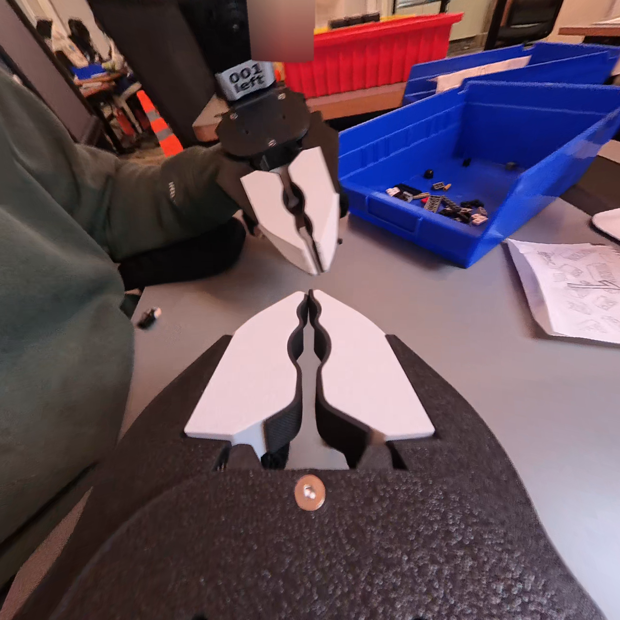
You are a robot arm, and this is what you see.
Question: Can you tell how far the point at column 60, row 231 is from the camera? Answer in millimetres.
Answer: Estimated at 238 millimetres.

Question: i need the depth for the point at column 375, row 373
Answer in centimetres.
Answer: About 8.0 centimetres.

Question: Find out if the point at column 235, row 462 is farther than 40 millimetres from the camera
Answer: Yes.

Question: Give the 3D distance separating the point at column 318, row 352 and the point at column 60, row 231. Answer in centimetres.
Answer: Best guess: 28.0 centimetres.

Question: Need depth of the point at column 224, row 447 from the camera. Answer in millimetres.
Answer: 61 millimetres, roughly.

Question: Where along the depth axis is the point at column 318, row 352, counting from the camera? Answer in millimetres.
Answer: Around 108 millimetres.

